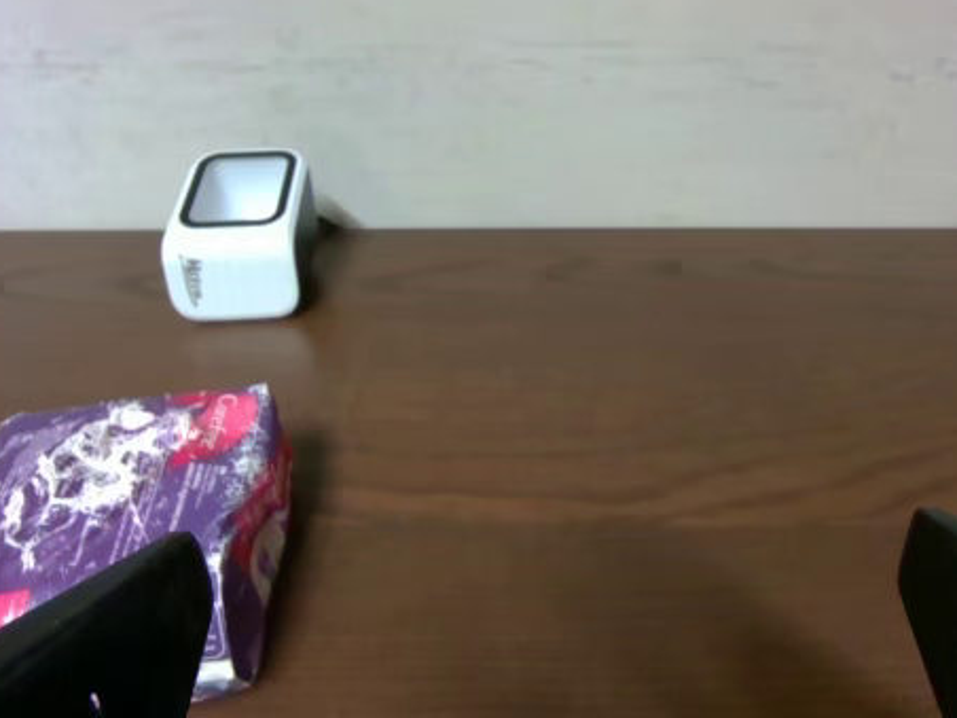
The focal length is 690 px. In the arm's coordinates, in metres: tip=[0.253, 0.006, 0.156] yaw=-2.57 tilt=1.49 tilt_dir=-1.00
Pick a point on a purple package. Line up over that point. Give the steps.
Purple package: at (106, 475)
Where the gripper would land: below the picture
Offset right in the picture ≈ -0.173 m
Offset up in the picture ≈ 0.141 m
Picture right, in the arm's axes = (cos(yaw), sin(yaw)) = (cos(-2.57), sin(-2.57)) = (-0.841, -0.541)
Picture up, in the arm's axes = (-sin(yaw), cos(yaw)) = (0.541, -0.841)
Move = offset right · picture right + offset up · picture up = -0.173 · (-0.841, -0.541) + 0.141 · (0.541, -0.841) = (0.222, -0.025) m
New position = tip + move = (0.253, 0.006) + (0.222, -0.025) = (0.475, -0.019) m
Distance to move = √(0.222² + (-0.025)²) = 0.223 m
Lined up already (within 0.02 m)? 0.223 ≥ 0.02, so no
